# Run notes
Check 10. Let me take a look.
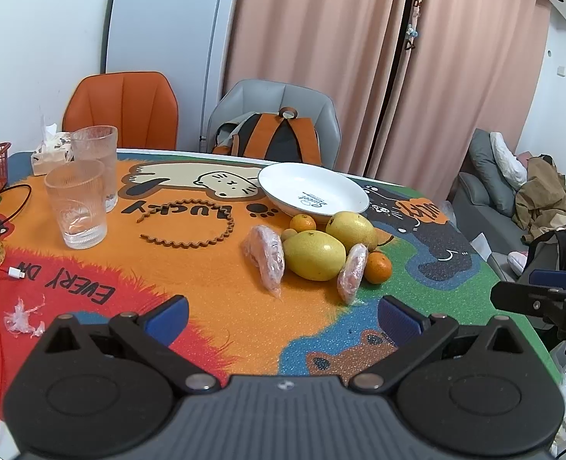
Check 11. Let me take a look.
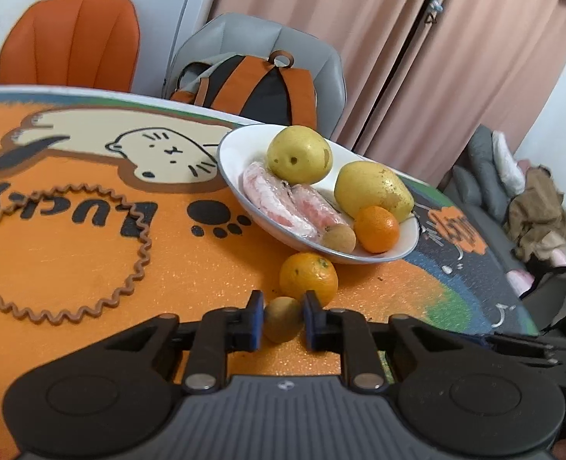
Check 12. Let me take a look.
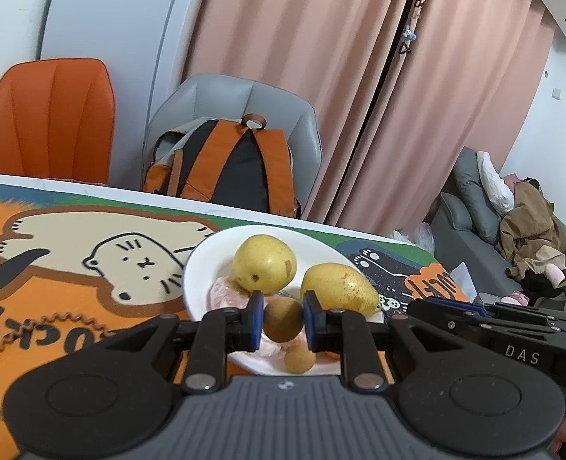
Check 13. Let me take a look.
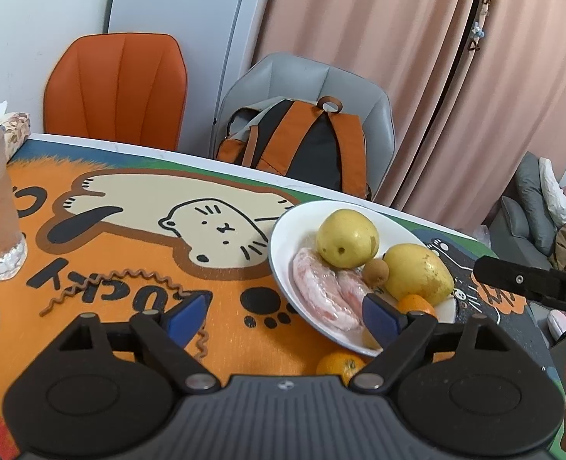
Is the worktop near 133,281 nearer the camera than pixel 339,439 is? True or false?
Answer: false
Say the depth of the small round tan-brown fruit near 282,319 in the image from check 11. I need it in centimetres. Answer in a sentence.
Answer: The depth is 13.9 centimetres.
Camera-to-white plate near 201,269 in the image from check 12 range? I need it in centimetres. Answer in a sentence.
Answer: The white plate near 201,269 in the image from check 12 sits about 27.3 centimetres away.
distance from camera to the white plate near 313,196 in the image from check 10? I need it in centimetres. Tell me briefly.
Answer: 55.7 centimetres or so.
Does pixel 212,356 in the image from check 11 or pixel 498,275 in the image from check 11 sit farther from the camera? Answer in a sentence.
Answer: I think pixel 498,275 in the image from check 11.
